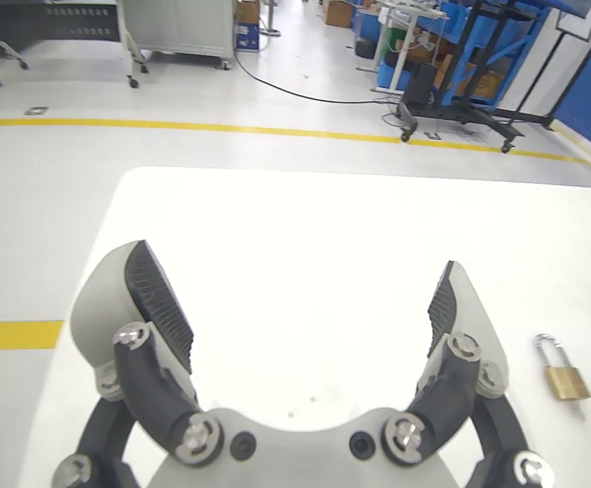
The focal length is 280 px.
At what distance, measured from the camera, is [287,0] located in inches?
233.94

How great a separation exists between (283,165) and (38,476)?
5.770 ft

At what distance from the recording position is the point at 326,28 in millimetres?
4777

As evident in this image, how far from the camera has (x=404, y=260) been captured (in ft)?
1.224

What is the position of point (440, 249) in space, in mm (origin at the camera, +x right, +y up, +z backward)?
(209, -7, -396)

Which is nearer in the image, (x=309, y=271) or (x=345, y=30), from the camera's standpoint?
(x=309, y=271)

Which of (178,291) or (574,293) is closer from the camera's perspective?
(178,291)

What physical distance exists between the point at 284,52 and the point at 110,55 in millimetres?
1914

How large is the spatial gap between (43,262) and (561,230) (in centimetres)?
166.2

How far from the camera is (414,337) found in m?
0.301

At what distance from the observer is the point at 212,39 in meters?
2.639

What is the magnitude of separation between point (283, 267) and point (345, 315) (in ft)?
0.300

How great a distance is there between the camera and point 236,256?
34.2cm

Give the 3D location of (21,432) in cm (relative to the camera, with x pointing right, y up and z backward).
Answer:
(-80.2, -54.6, -76.8)

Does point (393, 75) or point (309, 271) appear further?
point (393, 75)

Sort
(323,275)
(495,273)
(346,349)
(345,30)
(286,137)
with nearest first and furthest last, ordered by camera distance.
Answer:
1. (346,349)
2. (323,275)
3. (495,273)
4. (286,137)
5. (345,30)

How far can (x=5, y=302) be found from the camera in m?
1.014

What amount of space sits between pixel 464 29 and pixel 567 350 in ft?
8.370

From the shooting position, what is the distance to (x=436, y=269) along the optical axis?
14.58 inches

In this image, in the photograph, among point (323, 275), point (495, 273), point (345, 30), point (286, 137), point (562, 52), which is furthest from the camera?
point (345, 30)

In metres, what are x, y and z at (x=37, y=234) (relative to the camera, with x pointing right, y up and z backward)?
(-1.136, 0.041, -1.236)

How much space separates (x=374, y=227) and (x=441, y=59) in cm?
322.4

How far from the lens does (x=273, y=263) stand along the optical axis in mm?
342
